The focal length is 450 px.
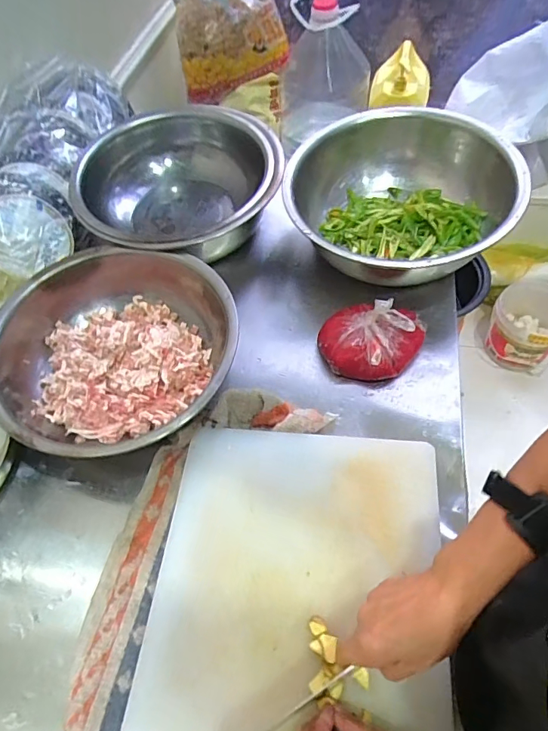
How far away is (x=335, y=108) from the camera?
1598 millimetres

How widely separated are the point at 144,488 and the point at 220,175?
2.120 ft

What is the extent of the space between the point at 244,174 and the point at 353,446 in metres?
0.596

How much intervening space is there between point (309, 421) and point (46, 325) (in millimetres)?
454

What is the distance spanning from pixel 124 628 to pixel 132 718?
87mm

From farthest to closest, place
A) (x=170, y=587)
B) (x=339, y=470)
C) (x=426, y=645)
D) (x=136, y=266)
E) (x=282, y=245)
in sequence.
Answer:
(x=282, y=245)
(x=136, y=266)
(x=339, y=470)
(x=170, y=587)
(x=426, y=645)

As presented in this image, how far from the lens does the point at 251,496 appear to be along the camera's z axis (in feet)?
1.811

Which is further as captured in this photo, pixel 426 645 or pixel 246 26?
pixel 246 26

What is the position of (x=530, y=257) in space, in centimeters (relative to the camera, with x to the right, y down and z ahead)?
(84.0, -35.4, 149.0)

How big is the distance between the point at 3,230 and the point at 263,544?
2.160 feet

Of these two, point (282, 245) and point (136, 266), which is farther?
point (282, 245)

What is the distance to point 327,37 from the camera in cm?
139.1

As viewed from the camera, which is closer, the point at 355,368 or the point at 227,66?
the point at 355,368

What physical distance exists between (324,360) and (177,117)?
575mm

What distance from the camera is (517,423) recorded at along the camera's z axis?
4.772 feet

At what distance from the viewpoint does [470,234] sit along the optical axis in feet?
2.450

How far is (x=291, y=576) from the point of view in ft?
1.658

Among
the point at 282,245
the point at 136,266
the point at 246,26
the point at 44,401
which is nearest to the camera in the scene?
the point at 44,401

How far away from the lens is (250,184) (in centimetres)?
90.8

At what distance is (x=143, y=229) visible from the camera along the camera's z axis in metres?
0.847

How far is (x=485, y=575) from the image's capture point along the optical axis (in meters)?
0.346

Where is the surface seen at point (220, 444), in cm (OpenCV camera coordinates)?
(-7.3, 10.6, 60.0)

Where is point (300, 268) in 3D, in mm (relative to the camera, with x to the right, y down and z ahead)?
(46, -172, 803)
